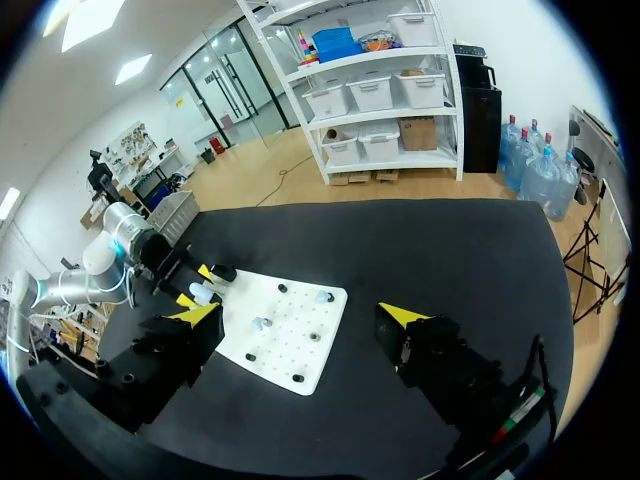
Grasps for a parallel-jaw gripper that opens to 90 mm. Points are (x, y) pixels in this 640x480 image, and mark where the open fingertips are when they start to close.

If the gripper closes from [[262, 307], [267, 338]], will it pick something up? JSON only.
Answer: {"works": true}

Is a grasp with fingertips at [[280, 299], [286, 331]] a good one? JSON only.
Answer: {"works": false, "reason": "misses"}

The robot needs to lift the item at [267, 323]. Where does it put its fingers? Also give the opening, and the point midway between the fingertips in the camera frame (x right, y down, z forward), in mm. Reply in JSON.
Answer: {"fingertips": [[261, 340], [262, 306]], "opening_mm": 58, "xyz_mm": [-68, 135, 293]}

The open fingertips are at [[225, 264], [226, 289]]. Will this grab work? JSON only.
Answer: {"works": true}

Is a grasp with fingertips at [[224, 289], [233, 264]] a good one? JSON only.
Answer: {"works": true}

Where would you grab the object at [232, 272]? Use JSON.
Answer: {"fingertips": [[218, 286], [228, 264]]}

